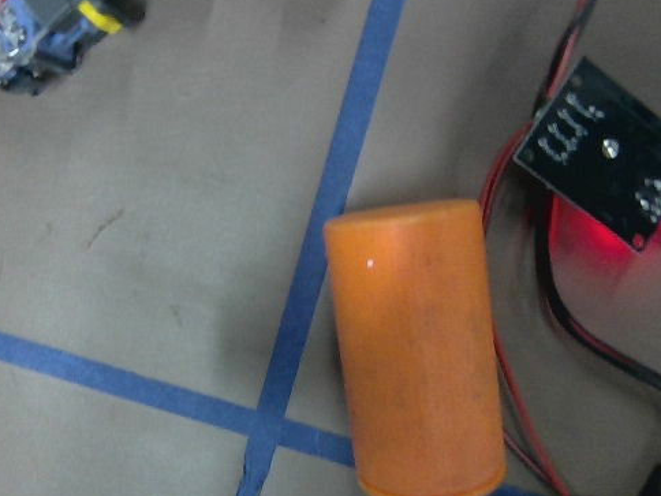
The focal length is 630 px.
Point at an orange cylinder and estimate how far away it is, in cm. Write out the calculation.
Position in the image: (407, 264)
Opposite edges: (343, 367), (493, 348)
Apparent size = √((493 - 343)² + (367 - 348)²) = 151 px
True size ≈ 4.3 cm
Depth = focal length · true size / apparent size = 630 · 4.3 / 151 = 17.9 cm
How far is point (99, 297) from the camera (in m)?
0.214
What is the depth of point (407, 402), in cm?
17.6
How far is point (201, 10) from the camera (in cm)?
19.8
